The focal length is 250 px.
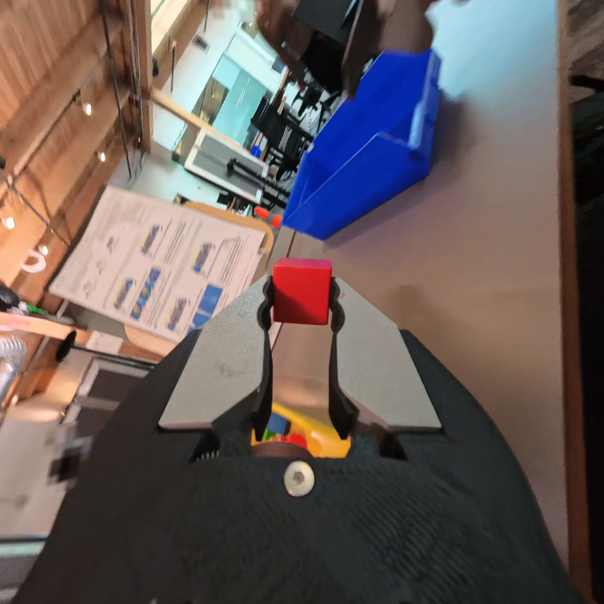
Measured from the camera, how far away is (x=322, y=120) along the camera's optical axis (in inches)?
159.59

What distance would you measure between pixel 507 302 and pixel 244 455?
245 mm

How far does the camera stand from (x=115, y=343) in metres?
4.285

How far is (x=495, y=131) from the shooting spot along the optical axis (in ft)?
0.940

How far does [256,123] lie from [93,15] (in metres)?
3.550

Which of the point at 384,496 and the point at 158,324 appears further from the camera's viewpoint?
the point at 158,324

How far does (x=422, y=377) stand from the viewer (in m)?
0.075

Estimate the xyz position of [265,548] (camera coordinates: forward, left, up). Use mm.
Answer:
(41, 6, -40)

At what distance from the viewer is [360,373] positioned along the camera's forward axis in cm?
7.7

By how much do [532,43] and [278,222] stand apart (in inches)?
78.43

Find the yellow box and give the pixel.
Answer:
(327, 441)

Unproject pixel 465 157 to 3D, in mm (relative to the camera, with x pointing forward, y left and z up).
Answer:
(310, -200, 176)

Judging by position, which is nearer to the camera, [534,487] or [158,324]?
[534,487]

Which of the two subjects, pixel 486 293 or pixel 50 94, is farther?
pixel 50 94

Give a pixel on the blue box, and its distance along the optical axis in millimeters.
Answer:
(369, 157), 336 millimeters

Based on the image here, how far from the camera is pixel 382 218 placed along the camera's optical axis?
412 mm

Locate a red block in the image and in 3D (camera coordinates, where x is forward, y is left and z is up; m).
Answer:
(300, 292), at (0.129, 0.001, 0.005)

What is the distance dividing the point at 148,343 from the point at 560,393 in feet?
1.994

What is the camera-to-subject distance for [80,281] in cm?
57.8

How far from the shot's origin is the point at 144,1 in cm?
370.1
